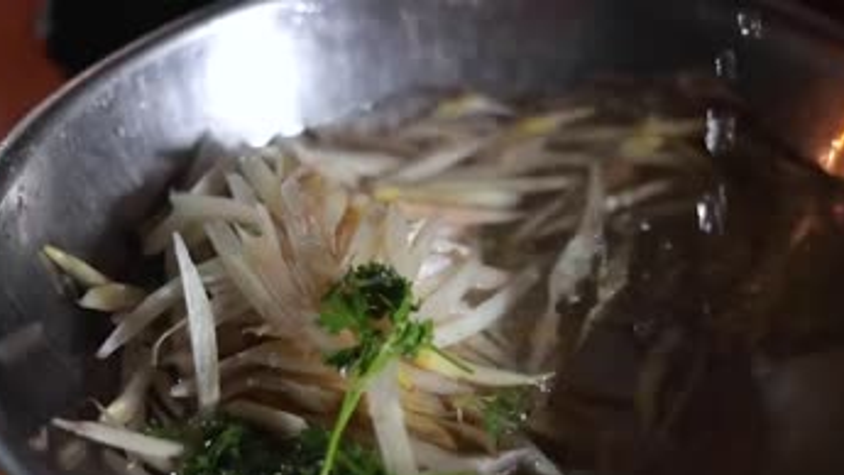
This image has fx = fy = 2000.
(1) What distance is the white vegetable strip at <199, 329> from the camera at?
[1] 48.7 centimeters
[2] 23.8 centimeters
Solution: [1]
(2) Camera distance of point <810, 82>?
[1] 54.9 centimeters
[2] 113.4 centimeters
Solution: [1]
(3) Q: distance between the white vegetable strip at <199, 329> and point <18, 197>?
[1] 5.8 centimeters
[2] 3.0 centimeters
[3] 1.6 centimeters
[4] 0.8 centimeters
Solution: [1]
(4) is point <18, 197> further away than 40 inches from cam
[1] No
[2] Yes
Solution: [1]
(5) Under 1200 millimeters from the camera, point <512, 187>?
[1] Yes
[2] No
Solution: [1]
